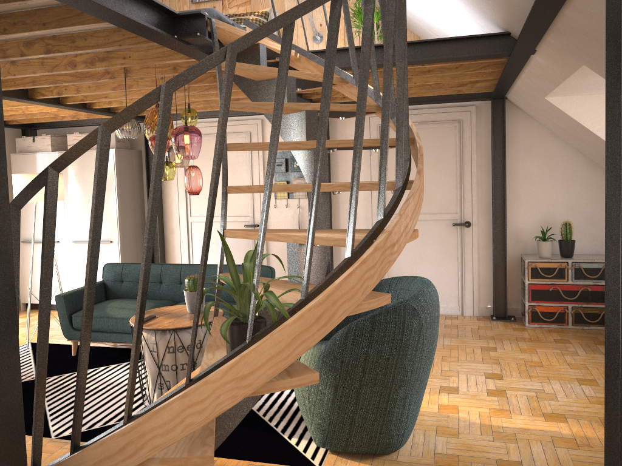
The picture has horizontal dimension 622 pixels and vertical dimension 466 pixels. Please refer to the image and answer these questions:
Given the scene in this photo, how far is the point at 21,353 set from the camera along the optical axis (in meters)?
5.14

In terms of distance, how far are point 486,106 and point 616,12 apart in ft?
15.8

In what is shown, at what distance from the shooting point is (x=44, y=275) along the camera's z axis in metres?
1.93

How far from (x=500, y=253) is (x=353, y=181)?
413 centimetres

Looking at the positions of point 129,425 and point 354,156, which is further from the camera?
point 354,156

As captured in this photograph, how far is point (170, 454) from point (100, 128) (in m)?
1.15

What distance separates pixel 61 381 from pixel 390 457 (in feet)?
9.19

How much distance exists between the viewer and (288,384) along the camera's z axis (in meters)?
1.93

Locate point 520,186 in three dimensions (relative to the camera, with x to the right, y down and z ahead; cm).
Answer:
(224, -25, 576)

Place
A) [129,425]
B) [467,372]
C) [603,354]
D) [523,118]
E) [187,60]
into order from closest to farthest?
1. [129,425]
2. [187,60]
3. [467,372]
4. [603,354]
5. [523,118]

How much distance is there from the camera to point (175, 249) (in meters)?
6.89

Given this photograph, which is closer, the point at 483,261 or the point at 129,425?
the point at 129,425

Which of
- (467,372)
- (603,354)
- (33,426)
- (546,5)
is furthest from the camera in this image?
(603,354)

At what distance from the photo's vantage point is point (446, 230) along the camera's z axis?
5.98 metres

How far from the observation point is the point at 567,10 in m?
2.55

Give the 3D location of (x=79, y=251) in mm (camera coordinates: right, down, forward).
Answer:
(-2838, 507, 6592)

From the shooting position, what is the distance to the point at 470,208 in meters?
5.88

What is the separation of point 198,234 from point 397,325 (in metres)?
4.36

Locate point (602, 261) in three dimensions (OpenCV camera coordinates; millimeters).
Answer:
(2847, 499, 5249)

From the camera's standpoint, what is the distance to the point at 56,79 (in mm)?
4184

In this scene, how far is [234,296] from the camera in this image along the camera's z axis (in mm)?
2051

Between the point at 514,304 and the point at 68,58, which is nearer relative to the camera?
the point at 68,58

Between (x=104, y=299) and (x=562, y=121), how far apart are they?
4.71 metres
